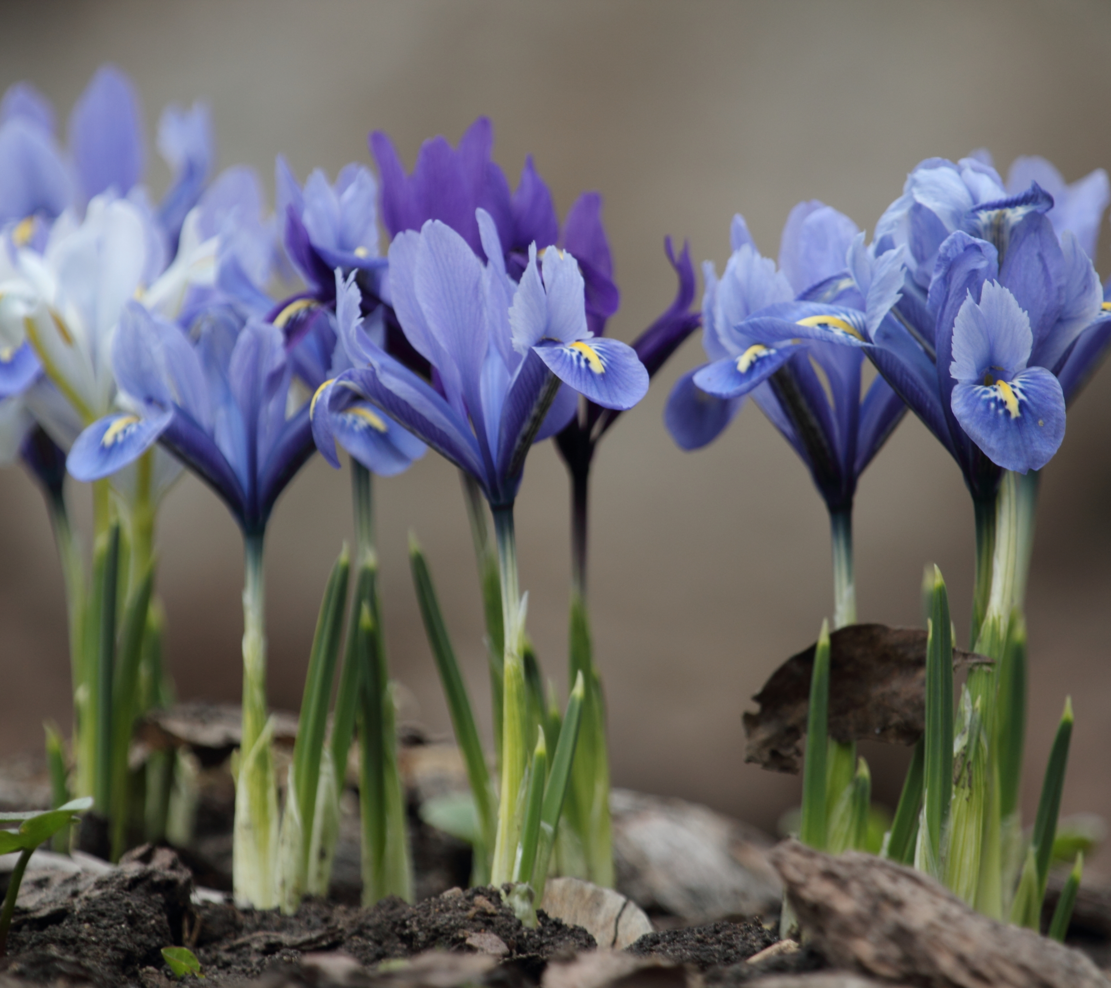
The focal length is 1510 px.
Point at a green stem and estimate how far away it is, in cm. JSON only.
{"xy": [508, 702], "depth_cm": 29.4}
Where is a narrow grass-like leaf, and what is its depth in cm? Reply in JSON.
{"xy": [456, 706], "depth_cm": 33.3}
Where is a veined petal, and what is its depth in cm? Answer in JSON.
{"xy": [419, 411], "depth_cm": 29.0}
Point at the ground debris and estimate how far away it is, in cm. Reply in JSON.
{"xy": [853, 694], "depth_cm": 30.0}
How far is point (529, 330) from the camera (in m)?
0.277
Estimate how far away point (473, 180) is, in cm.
30.5
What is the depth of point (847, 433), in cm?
30.9
